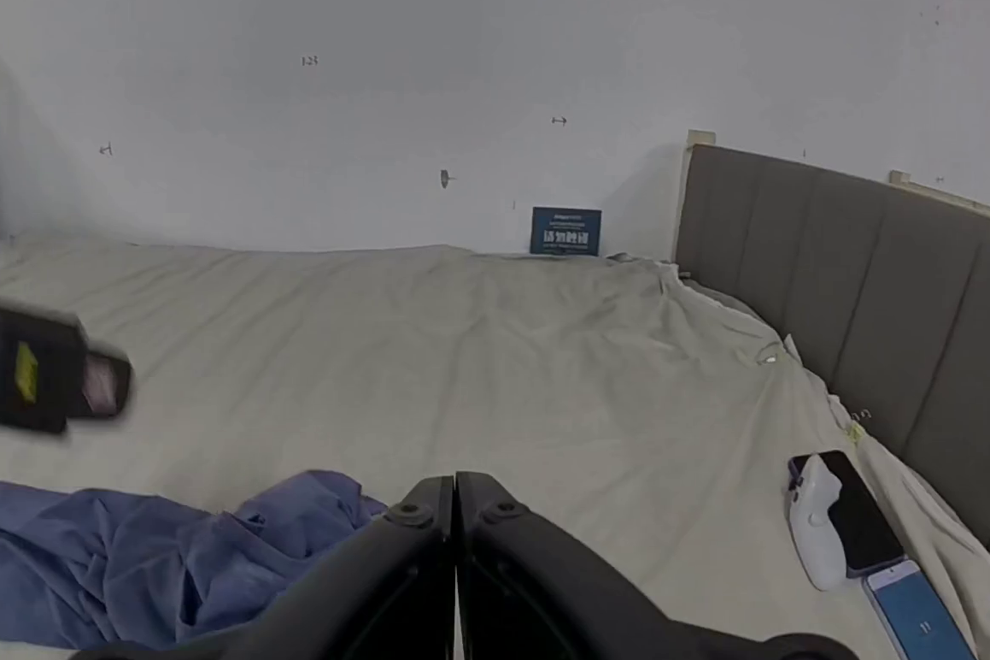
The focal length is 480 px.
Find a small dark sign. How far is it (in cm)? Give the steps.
Location: (558, 228)
Edges: (531, 230), (598, 233)
Size in pixels = √((598 - 531)² + (233 - 230)²) = 67 px
True size ≈ 17.6 cm
Distance from the camera = focal length × true size / size in pixels = 480 × 17.6 / 67 = 126.1 cm
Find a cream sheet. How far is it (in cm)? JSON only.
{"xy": [643, 411], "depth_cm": 53.5}
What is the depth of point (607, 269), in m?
1.054
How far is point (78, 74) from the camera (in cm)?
104.3
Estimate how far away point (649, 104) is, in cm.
111.1
